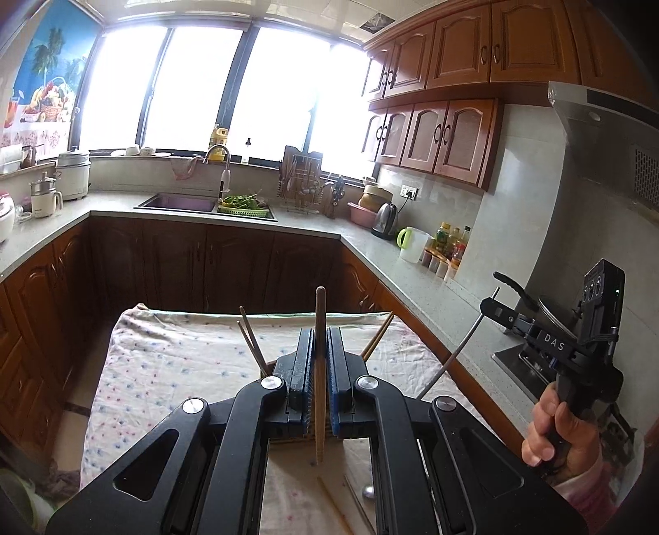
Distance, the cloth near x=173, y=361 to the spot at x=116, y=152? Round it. Best guess: 6 ft.
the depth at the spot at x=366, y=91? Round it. I'd estimate 5 ft.
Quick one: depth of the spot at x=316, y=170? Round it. I'd estimate 5 ft.
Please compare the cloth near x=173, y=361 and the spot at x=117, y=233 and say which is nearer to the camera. The cloth near x=173, y=361 sits closer.
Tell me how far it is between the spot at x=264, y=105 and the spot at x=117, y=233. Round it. Looks like 4 ft.
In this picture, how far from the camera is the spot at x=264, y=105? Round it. That's 5 ft.
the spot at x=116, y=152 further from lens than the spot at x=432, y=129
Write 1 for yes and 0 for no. 1
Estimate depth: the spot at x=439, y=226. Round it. 5 ft or so.
